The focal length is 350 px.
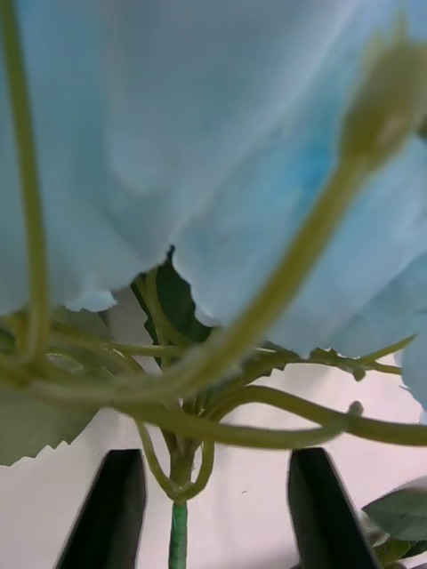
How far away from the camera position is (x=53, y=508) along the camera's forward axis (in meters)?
0.11

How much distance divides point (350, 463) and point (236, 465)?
0.06 metres

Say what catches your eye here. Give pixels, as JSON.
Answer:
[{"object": "green stem", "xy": [177, 535]}]

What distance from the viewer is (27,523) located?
0.11m

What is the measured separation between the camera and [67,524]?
120mm

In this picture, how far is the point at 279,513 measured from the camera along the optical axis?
162 mm

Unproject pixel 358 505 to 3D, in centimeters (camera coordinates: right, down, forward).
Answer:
(8.0, 11.8, 18.5)

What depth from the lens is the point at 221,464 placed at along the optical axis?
0.13 meters

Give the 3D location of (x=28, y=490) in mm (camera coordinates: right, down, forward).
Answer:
(-55, 63, 106)

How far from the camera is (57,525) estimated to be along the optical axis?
11.8cm

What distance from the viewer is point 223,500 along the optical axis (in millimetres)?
142

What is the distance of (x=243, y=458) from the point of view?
13.5cm
